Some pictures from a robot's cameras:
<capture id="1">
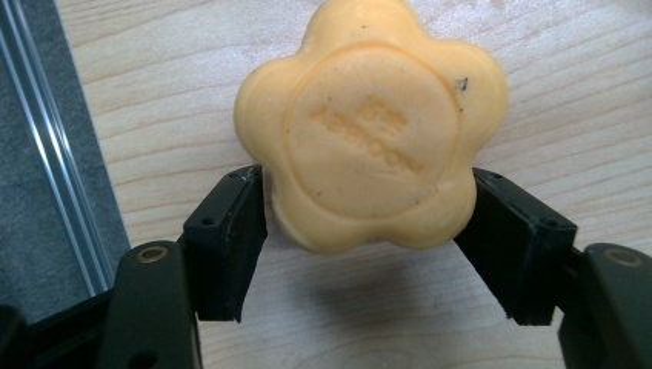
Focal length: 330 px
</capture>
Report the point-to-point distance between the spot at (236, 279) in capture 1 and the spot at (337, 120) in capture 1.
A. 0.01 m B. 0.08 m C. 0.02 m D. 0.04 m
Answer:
D. 0.04 m
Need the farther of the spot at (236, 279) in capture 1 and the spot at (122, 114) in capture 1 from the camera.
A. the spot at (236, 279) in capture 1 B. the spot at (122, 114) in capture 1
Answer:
B. the spot at (122, 114) in capture 1
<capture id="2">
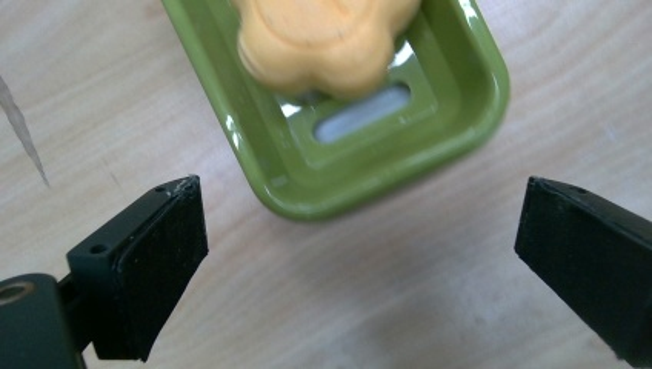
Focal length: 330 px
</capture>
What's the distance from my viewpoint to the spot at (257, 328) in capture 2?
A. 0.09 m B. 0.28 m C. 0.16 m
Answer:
C. 0.16 m
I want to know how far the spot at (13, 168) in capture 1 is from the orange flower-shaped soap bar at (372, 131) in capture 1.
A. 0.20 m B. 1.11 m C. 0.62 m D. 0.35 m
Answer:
B. 1.11 m
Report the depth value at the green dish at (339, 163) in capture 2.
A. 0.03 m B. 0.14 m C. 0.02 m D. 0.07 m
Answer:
B. 0.14 m
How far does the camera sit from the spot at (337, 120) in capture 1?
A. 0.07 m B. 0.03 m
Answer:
A. 0.07 m
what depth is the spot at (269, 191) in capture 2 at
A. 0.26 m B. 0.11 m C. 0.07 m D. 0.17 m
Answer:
B. 0.11 m
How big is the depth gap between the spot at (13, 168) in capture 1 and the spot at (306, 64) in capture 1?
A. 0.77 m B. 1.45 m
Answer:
A. 0.77 m
